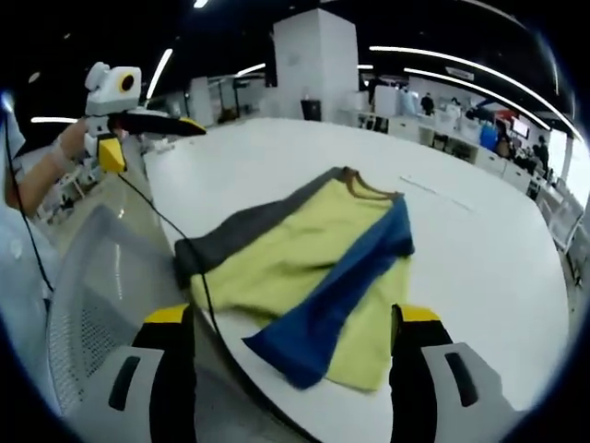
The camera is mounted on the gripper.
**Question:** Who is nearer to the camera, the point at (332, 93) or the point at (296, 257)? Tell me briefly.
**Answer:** The point at (296, 257) is closer.

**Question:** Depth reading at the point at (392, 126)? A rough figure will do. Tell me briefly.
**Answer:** 195cm from the camera.

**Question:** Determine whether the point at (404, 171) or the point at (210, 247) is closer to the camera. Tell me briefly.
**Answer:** That's the point at (210, 247).

